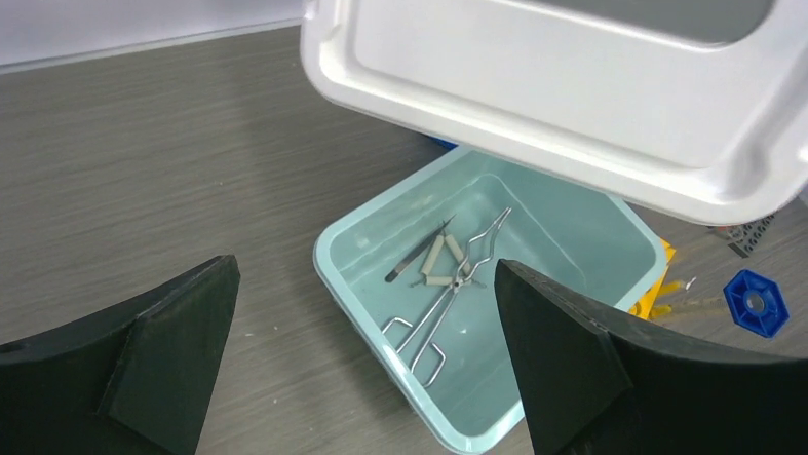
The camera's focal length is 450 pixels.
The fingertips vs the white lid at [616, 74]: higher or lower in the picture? lower
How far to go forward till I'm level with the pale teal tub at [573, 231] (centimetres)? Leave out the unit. 22.1
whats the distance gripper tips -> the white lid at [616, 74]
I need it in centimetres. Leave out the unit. 18.3
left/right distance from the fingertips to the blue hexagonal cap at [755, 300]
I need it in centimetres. right: 33.8
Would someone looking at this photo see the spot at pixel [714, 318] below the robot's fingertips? yes
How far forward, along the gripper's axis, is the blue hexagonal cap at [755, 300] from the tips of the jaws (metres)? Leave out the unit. 0.103
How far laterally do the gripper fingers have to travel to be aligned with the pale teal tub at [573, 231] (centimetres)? right: 23.2
